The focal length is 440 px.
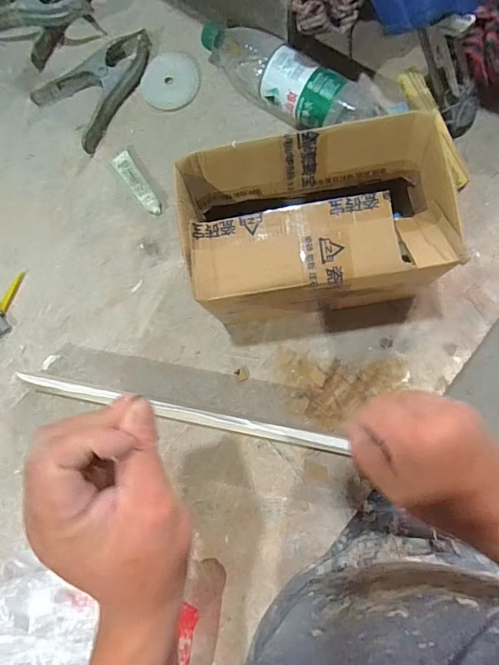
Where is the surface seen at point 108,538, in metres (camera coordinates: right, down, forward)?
(-0.071, 0.104, 0.219)

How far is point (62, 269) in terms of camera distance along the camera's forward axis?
0.548 metres

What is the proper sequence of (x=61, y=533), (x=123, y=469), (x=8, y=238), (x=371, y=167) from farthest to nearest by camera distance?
(x=8, y=238), (x=371, y=167), (x=123, y=469), (x=61, y=533)

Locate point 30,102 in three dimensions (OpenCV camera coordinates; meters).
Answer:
(-0.288, -0.303, 0.574)

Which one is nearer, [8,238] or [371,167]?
[371,167]

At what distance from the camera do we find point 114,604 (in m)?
0.230

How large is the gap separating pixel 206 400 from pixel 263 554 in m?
0.184

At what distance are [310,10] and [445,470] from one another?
43.1 centimetres

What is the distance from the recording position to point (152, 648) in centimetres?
24.5

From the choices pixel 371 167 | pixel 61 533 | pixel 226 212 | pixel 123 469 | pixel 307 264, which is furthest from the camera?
pixel 226 212

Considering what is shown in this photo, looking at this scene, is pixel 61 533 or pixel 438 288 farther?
pixel 438 288

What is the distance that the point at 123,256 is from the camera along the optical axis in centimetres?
54.4

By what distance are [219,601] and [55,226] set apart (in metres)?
0.492

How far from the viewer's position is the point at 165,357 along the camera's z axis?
0.526 metres

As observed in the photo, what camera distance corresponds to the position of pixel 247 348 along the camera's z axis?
20.42 inches

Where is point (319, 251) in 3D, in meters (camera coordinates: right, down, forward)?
(0.057, -0.066, 0.357)

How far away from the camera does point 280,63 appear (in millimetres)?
489

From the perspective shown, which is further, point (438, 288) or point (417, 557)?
point (438, 288)

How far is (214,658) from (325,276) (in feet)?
1.447

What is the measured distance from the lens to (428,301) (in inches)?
19.88

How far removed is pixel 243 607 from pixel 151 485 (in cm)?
34.2

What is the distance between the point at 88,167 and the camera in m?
0.562

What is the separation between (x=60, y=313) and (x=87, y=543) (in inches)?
15.33
